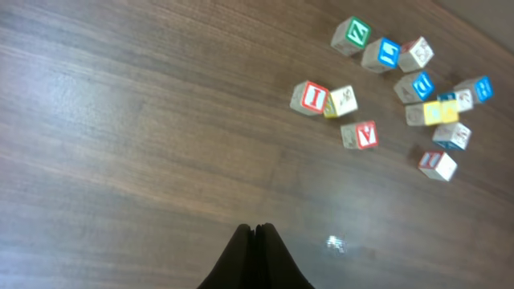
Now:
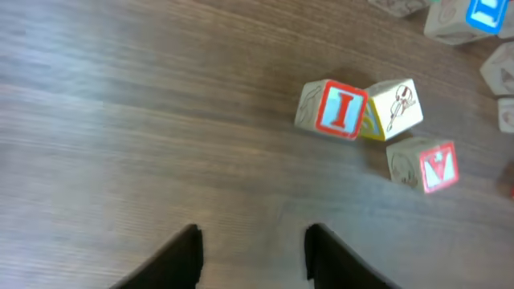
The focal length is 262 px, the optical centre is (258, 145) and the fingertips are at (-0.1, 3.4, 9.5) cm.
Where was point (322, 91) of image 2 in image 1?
[305, 86]
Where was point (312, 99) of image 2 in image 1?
[300, 92]
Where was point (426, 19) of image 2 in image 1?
[362, 58]
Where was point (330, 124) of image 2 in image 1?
[309, 104]
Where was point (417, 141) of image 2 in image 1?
[356, 123]
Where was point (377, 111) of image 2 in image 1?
[333, 99]
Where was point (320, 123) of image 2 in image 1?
[304, 102]
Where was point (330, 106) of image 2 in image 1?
[309, 94]
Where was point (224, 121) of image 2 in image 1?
[252, 101]
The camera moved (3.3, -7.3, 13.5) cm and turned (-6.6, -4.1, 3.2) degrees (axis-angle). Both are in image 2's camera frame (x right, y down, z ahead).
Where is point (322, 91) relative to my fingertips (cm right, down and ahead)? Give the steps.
Same point in image 1: (305, 86)
Lens distortion: small
Without the rotation = (305, 86) rotated by (6.6, 4.1, -3.2) degrees = (322, 49)
Disparity in y = 49 - 91 = -42 px
Pixels from centre = 49 - 145 = -96 px
Depth = (focal length * move down - pixels from centre * move ahead) / disparity = (262 * (-7.3) - (-96) * 13.5) / (-42) = (-1912.6 - (-1296)) / (-42) = -616.6 / (-42) = 14.7 cm
Right of the camera = (x - centre x) * depth / focal length = (322 - 258) * 14.7 / 262 = 3.6 cm
Down from the camera = (y - centre y) * depth / focal length = (91 - 145) * 14.7 / 262 = -3.0 cm
Offset = (right, down, depth) - fingertips = (3.6, -3.0, 14.7) - (-0.1, 3.4, 9.5) = (3.7, -6.4, 5.2) cm
Would closing now pinch that exact spot? no
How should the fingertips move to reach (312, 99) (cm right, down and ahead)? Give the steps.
Same point in image 1: (300, 92)
Lens distortion: small
Without the rotation = (300, 92) rotated by (6.6, 4.1, -3.2) degrees = (317, 56)
Disparity in y = 56 - 99 = -43 px
Pixels from centre = 56 - 145 = -89 px
Depth = (focal length * move down - pixels from centre * move ahead) / disparity = (262 * (-7.3) - (-89) * 13.5) / (-43) = (-1912.6 - (-1201.5)) / (-43) = -711.1 / (-43) = 16.5 cm
Right of the camera = (x - centre x) * depth / focal length = (312 - 258) * 16.5 / 262 = 3.4 cm
Down from the camera = (y - centre y) * depth / focal length = (99 - 145) * 16.5 / 262 = -2.9 cm
Offset = (right, down, depth) - fingertips = (3.4, -2.9, 16.5) - (-0.1, 3.4, 9.5) = (3.5, -6.3, 7.0) cm
Would closing now pinch that exact spot? no
